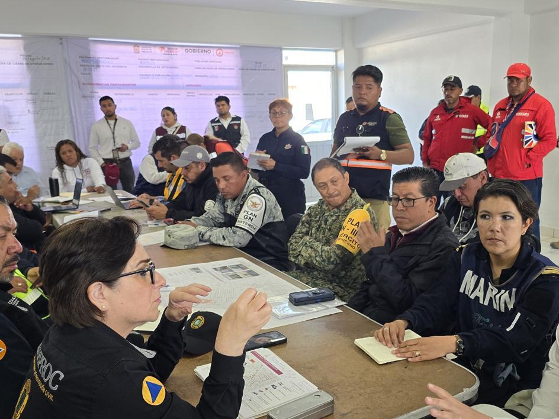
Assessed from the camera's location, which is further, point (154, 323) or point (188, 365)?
point (154, 323)

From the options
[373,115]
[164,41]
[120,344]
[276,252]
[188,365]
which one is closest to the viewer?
[120,344]

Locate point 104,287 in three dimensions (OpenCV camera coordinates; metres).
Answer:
(-0.39, 0.18, 1.14)

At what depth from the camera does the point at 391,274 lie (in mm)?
2121

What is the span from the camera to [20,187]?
4955 millimetres

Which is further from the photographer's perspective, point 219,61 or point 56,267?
point 219,61

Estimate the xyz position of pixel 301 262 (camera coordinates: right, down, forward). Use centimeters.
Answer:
(12, 28, 269)

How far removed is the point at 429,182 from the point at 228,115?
5.55 m

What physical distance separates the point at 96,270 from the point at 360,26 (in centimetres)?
831

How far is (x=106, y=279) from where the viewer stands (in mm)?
1140

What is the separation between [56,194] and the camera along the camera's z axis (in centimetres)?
488

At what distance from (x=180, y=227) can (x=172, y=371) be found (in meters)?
1.55

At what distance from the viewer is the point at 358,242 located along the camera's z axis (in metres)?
2.38

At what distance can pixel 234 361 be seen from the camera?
1106 millimetres

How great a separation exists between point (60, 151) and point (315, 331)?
4.38m

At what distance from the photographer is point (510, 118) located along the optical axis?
404 centimetres

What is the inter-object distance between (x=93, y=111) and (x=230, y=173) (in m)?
5.16

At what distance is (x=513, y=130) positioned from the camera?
159 inches

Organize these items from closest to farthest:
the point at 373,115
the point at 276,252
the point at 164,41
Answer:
the point at 276,252
the point at 373,115
the point at 164,41

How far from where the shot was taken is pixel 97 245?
1137 mm

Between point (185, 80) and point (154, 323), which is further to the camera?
point (185, 80)

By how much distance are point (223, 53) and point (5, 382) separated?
7427 millimetres

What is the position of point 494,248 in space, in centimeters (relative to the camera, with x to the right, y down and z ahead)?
(75, 14, 171)
